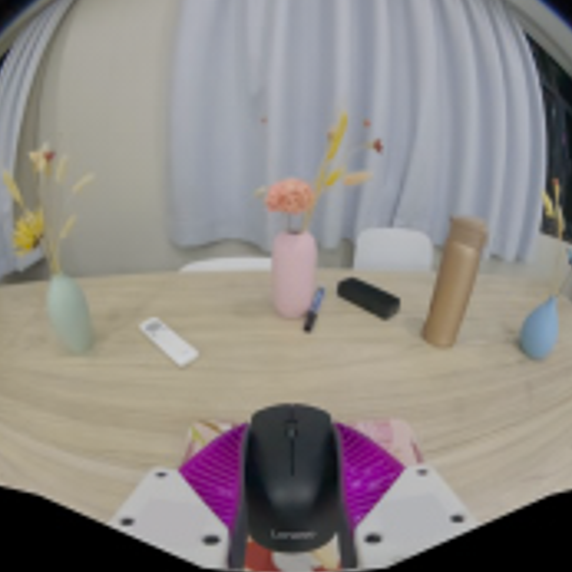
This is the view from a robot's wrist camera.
Q1. distance from camera to the pale wood-grain desk at (123, 411)? [centimetres]
A1. About 29.3 cm from the camera.

Q2. What's the range from the camera to the black mouse at (289, 467)? [centimetres]
A2. I'd say 10.3 cm.

Q3. How far back from the lens is pixel (266, 362)? [centimetres]
A3. Depth: 39.4 cm.

Q4. Which is the more faraway one, the brown bottle at (454, 286) or pixel (266, 84)?
A4. Pixel (266, 84) is the more distant one.

Q5. Depth of the pink vase at (295, 276) from the viewer? [centimetres]
A5. It's 45.4 cm away.

